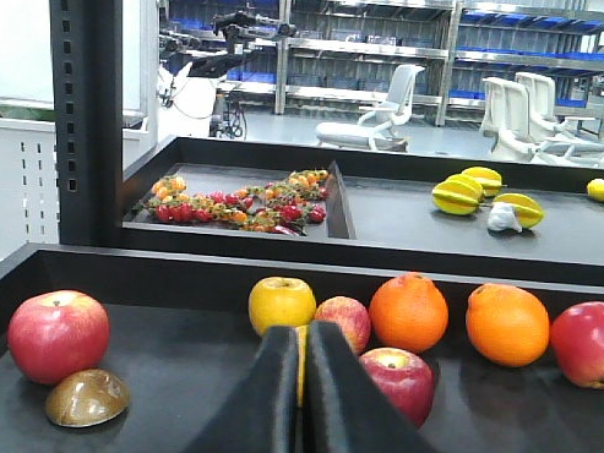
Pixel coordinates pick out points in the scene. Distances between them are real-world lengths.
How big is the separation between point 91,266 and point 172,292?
10.5cm

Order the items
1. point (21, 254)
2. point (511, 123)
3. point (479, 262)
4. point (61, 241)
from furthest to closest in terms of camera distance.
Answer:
point (511, 123) → point (479, 262) → point (61, 241) → point (21, 254)

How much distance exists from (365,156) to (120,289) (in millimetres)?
879

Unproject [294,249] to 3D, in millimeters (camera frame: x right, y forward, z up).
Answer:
(-11, 874, -33)

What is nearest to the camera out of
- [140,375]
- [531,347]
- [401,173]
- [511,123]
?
[140,375]

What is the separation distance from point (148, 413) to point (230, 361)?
122 mm

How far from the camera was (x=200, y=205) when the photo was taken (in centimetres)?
113.4

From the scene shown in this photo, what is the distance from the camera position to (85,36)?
2.357ft

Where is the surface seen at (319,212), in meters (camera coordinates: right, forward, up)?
(0.032, 1.187, 0.028)

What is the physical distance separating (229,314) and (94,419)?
0.265 metres

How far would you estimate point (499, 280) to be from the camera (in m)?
0.788

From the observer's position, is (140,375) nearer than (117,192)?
Yes

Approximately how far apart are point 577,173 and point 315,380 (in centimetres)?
159.8

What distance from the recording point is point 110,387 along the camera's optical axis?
56.5 cm

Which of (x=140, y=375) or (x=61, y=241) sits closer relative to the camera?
(x=140, y=375)

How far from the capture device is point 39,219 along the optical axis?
1.498 meters

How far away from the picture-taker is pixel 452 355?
0.733 metres

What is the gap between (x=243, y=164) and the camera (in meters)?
1.526

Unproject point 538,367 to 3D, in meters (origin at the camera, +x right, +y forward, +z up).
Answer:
(0.278, 0.725, -0.167)

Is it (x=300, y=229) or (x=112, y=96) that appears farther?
(x=300, y=229)

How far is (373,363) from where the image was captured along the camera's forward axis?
0.572 meters

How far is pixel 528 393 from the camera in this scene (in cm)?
66.8

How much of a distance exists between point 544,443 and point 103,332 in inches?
17.21
